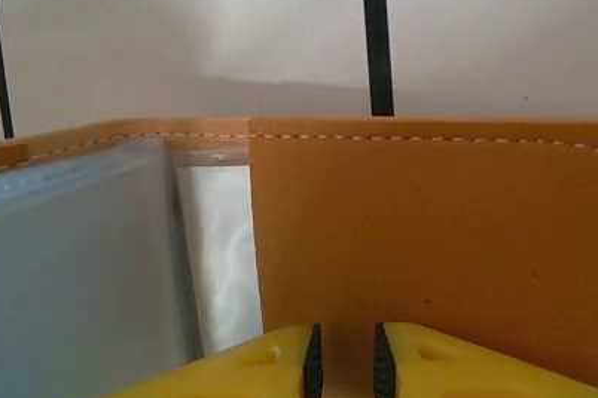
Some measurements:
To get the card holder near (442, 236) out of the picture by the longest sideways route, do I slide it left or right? Left
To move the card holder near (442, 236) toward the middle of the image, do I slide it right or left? Left
